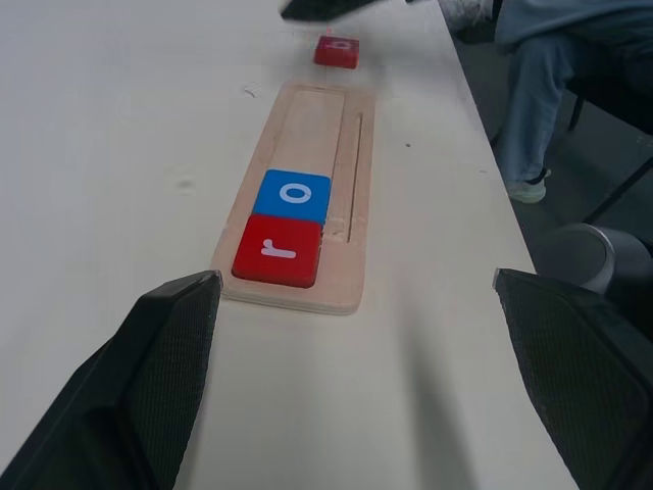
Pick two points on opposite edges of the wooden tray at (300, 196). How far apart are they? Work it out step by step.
Actual size ≈ 5.3 cm
Endpoints: (239, 191), (368, 203)
Size in the image = √((368 − 239)² + (203 − 191)²) = 130 px
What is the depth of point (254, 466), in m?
0.102
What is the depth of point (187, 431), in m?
0.081
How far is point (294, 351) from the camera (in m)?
0.127
